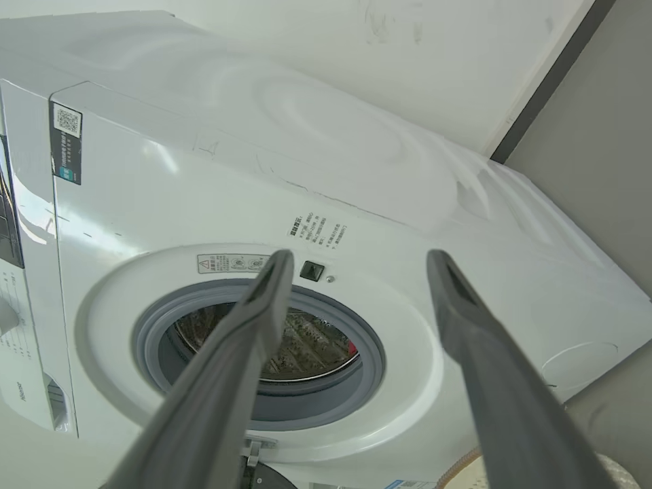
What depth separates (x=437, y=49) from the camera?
0.749 metres

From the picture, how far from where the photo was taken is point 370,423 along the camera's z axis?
1.855 ft

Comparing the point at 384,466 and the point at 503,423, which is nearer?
the point at 503,423

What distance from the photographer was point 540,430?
0.184 ft

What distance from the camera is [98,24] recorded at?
41.7 centimetres

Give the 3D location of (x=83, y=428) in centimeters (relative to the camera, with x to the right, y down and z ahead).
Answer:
(-40.2, 30.5, 57.8)

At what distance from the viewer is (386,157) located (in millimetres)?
459

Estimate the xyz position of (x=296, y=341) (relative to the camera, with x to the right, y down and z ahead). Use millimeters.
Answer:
(-71, 238, 835)

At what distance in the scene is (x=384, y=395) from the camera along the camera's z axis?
20.42 inches

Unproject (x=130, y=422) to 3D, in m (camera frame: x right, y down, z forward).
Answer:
(-0.309, 0.282, 0.550)

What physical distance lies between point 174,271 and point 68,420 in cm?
41.7

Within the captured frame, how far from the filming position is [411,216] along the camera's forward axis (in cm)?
33.4

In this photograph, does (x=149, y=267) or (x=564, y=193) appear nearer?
(x=149, y=267)

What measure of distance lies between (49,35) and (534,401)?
484 millimetres

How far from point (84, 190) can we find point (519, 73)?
888 millimetres

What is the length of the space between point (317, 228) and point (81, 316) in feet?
1.024

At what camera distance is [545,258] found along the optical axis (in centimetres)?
37.8

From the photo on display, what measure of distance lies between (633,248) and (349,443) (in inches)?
22.76

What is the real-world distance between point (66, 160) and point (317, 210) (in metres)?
0.212

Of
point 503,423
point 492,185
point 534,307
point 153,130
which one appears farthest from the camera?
point 492,185

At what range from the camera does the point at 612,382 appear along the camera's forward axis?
17.83 inches

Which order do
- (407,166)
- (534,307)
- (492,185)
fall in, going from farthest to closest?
(492,185) > (407,166) > (534,307)
